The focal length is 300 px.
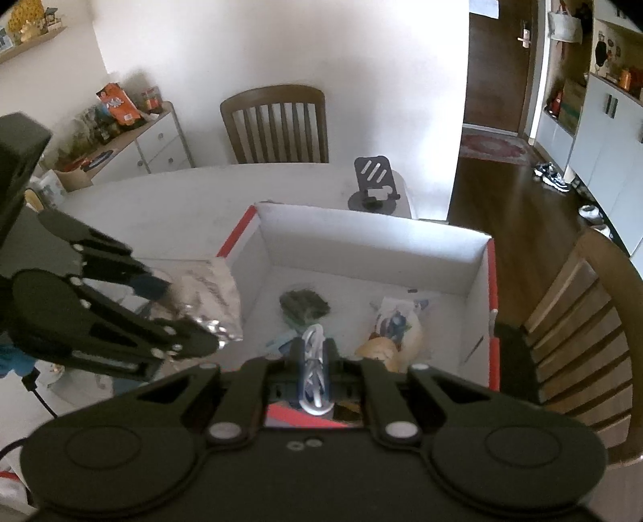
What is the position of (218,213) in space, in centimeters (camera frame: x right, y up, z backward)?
(-18.0, 11.5, -53.9)

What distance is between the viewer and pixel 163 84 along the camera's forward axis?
41.49 inches

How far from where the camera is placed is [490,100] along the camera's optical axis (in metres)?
2.05

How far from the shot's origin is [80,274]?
0.13 m

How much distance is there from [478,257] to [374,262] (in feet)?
0.42

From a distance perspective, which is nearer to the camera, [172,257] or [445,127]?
[172,257]

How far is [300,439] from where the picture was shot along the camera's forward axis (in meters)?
0.06

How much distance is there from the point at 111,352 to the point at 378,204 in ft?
1.51

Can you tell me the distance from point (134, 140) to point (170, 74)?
1.237 ft

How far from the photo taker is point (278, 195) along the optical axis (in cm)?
54.9

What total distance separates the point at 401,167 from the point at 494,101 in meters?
1.87

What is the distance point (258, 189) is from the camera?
1.881ft

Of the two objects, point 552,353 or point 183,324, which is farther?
point 552,353

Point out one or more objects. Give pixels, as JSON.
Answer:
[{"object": "white cable", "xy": [314, 341]}]

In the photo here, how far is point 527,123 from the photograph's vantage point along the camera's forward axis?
6.665ft

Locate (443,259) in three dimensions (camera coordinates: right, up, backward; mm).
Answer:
(149, 18, -319)

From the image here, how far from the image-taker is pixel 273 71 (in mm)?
997
